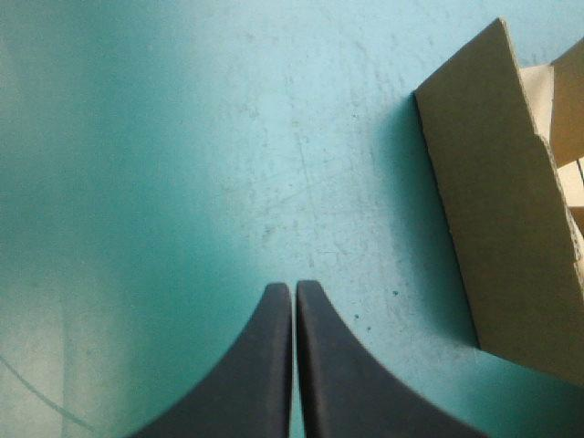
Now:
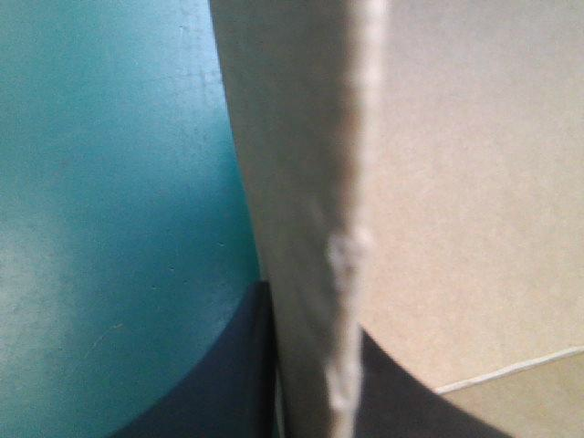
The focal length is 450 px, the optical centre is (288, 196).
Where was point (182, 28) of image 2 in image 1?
[352, 124]
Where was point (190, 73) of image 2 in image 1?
[360, 158]
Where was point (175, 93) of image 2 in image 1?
[350, 175]
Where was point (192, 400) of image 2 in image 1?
on the gripper
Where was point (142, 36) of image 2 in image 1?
[323, 132]
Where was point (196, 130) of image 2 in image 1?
[368, 203]
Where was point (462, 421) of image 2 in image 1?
on the gripper
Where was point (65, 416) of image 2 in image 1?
out of view
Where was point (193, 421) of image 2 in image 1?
on the gripper
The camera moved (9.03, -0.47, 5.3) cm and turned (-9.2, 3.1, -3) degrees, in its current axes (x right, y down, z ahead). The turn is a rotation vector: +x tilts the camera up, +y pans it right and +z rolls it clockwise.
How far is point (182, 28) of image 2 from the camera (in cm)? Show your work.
In image 1: (352, 124)
Lens distortion: small
Without the rotation = (352, 124) rotated by (9.2, -3.1, 3) degrees = (335, 51)
Shift in x = 335 − 182 = 153 px
Pixels from centre = 335 − 288 = 47 px
Depth = (focal length × move right − pixels from centre × move ahead) ÷ shift = (450 × 9.03 − 47 × 5.3) ÷ 153 = (4063.5 − 249.1) ÷ 153 = 3814.4 ÷ 153 = 24.9 cm
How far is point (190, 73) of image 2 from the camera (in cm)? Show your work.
In image 1: (360, 158)
Lens distortion: small
Without the rotation = (360, 158) rotated by (9.2, -3.1, 3) degrees = (341, 87)
Shift in x = 341 − 190 = 151 px
Pixels from centre = 341 − 288 = 53 px
Depth = (focal length × move right − pixels from centre × move ahead) ÷ shift = (450 × 9.03 − 53 × 5.3) ÷ 151 = (4063.5 − 280.9) ÷ 151 = 3782.6 ÷ 151 = 25.1 cm
